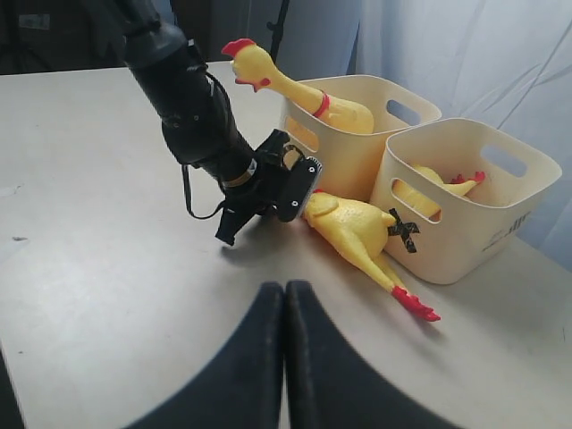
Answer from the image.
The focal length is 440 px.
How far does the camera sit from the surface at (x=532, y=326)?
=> 21.8 in
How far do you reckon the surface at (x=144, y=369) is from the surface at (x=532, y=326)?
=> 18.2 in
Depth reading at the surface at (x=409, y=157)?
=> 25.6 in
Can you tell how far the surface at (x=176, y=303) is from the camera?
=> 19.3 in
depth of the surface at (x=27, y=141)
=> 27.1 in
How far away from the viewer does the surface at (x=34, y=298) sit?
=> 18.3 in
